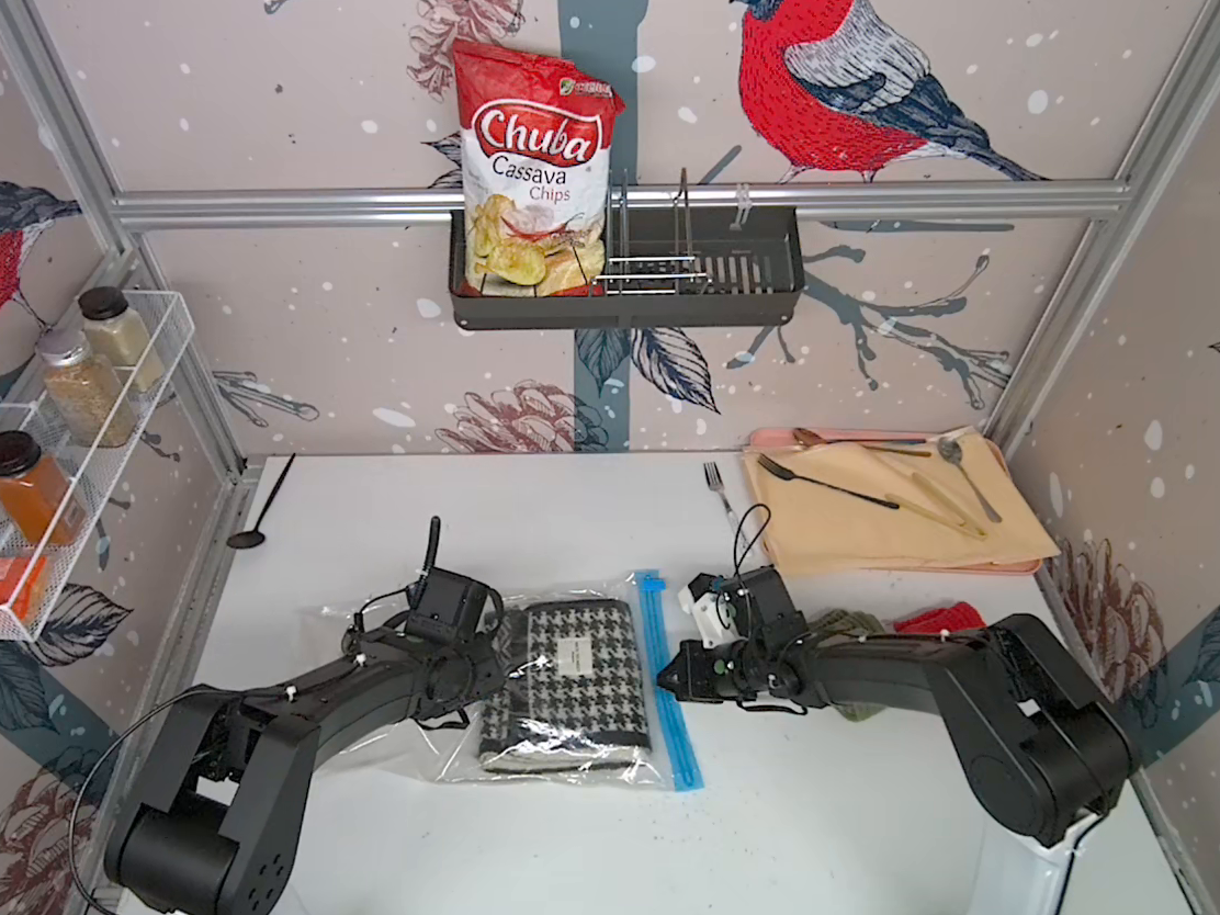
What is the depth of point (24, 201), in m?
0.841
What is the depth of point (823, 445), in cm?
123.7
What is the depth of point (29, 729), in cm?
83.0
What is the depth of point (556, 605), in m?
1.020
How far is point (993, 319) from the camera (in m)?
1.125
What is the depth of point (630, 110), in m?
0.913
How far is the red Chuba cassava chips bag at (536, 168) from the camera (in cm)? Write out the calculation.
Edge pixels: (463, 168), (608, 168)
Physical size ≈ 15.1 cm
Size in the image = 608 − 463 = 145 px
Focal length ≈ 800 px
Depth = focal length × physical size ÷ size in the image = 800 × 15.1 ÷ 145 = 83.3 cm
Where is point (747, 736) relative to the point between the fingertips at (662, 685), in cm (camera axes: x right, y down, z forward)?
9.3, 4.9, -5.5
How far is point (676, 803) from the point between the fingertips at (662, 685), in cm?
15.0
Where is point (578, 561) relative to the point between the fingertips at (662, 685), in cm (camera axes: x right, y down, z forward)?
-10.2, -14.8, 10.9
